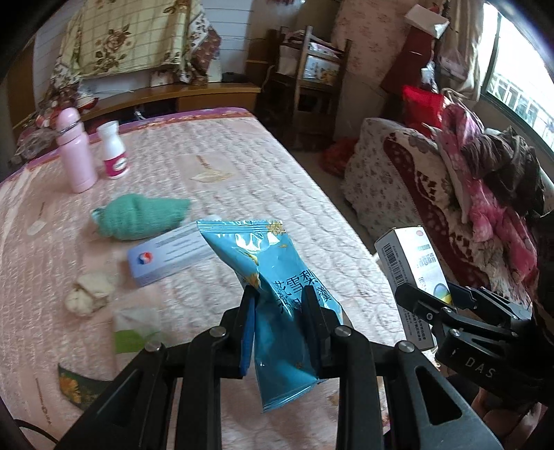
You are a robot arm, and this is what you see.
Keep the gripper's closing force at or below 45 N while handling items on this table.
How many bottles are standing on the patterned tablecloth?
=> Two bottles
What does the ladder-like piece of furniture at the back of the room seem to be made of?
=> It seems to be made of dark wood.
Measure the straight-line distance from the pale blue flat box at [166, 256] to the spot at [242, 166]. Measure in millimetres. A rough figure will do. Don't use digits.
=> two hundred thirty-seven millimetres
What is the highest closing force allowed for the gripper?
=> The highest closing force allowed is 45 N.
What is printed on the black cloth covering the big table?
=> The cloth on the big table isn't black; it is a pale colour with small floral patterns.
